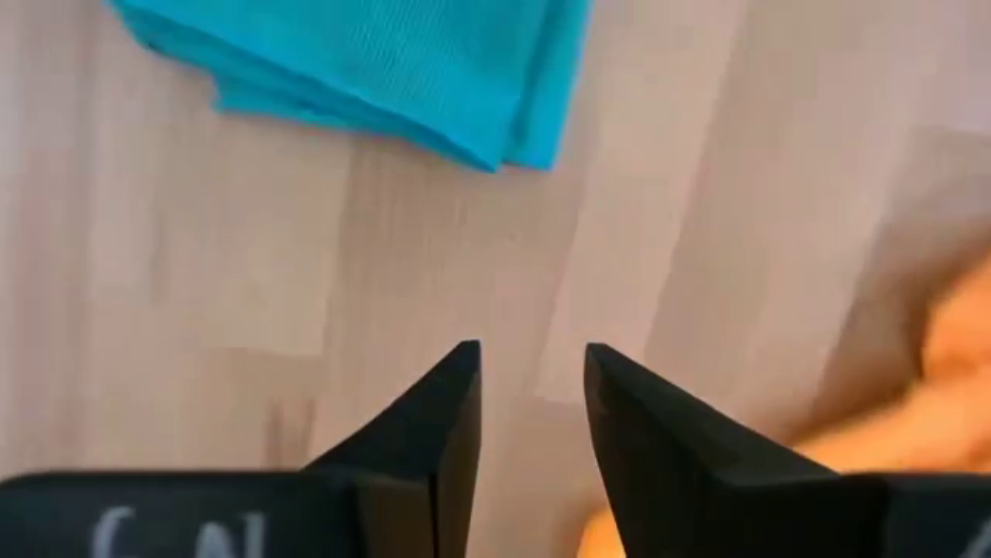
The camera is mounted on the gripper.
tool-frame planar gripper move to the turquoise towel seen at (442,72): Left by 3.0 cm; up by 6.2 cm.
axial distance tip to the turquoise towel seen at (442,72): 9.8 cm.
